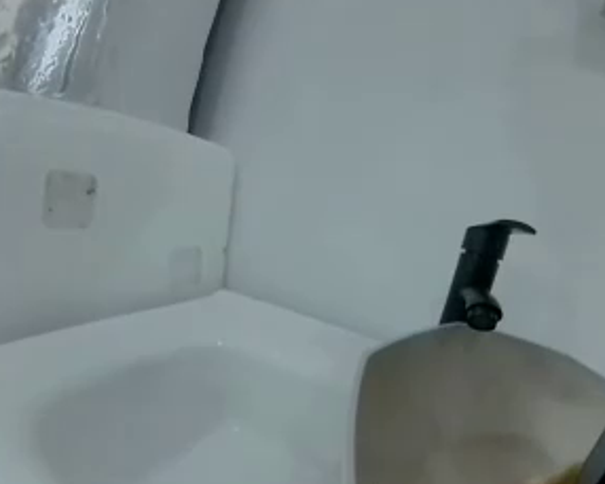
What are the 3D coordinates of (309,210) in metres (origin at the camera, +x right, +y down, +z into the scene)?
(0.010, -0.046, 0.480)

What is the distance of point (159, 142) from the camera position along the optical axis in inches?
16.56

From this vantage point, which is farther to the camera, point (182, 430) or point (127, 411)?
point (182, 430)

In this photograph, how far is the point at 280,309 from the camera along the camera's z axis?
0.472 meters

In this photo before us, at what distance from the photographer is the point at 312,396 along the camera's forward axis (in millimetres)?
303

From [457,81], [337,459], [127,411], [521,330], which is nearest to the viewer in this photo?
[127,411]

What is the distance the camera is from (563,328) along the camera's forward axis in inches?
12.05

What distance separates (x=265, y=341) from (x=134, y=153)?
0.279m

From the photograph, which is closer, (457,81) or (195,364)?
(195,364)

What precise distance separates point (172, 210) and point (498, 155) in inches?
16.86

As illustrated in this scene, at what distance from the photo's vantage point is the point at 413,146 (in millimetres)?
417

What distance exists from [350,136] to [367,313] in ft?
0.824

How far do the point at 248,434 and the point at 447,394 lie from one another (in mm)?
240

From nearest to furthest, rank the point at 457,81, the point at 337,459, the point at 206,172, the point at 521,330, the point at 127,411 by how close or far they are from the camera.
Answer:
1. the point at 127,411
2. the point at 337,459
3. the point at 521,330
4. the point at 457,81
5. the point at 206,172

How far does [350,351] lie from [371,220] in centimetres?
18.0

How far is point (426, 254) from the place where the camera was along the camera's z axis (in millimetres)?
399

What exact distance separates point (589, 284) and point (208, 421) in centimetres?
48.3

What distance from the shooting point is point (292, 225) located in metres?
0.492

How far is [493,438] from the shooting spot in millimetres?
180

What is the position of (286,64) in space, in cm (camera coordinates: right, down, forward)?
(-3.1, -28.4, 51.5)

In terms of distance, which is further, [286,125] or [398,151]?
[286,125]

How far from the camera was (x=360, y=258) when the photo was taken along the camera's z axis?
0.441 meters

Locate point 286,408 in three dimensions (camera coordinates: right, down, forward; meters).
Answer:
(-0.022, 0.177, 0.312)
